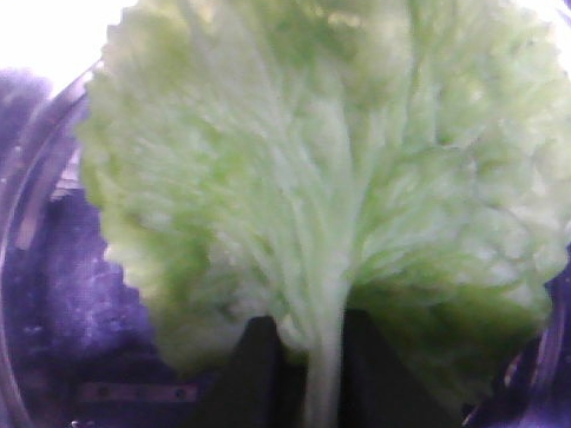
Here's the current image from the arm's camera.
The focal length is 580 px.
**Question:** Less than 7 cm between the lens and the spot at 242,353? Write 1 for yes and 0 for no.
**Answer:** 0

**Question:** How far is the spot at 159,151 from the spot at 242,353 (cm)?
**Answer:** That's roughly 3.9 cm.

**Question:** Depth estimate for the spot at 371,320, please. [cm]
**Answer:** 11.1 cm from the camera.

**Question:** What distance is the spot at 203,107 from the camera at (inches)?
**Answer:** Estimated at 4.1 in.

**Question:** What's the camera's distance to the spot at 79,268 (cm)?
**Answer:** It's roughly 13.7 cm from the lens.

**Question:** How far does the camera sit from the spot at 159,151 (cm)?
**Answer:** About 10.8 cm.

